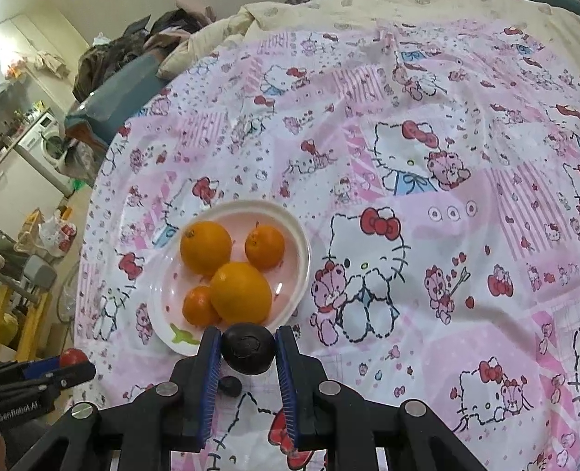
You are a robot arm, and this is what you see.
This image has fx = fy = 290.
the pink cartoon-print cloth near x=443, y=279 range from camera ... 236 millimetres
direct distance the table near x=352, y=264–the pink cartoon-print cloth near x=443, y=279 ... 91 millimetres
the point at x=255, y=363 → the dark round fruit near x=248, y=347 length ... 7 millimetres
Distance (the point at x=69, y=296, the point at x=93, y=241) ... 1087 millimetres
